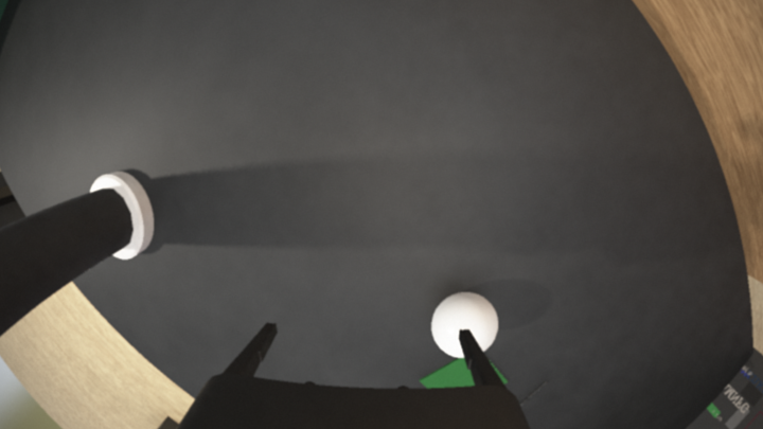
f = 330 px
<question>how far till the fingertips are even with the ball near (464, 317)</question>
<answer>64 millimetres</answer>
<question>how far till the fingertips are even with pixel (469, 233)</question>
<answer>109 millimetres</answer>
<question>how far till the fingertips are even with pixel (675, 99)</question>
<answer>103 millimetres</answer>
<question>how far till the fingertips are even with pixel (528, 57)</question>
<answer>104 millimetres</answer>
<question>Which horizontal and vertical shift centers the end effector on pixel (675, 99)?</question>
<answer>Right by 307 millimetres, up by 162 millimetres</answer>
<question>The ball near (464, 317) sits on which side of the fingers, left or right?</question>
<answer>Right</answer>
<question>Move the jaws to point at pixel (528, 57): how far each way?</question>
<answer>Right by 125 millimetres, up by 172 millimetres</answer>
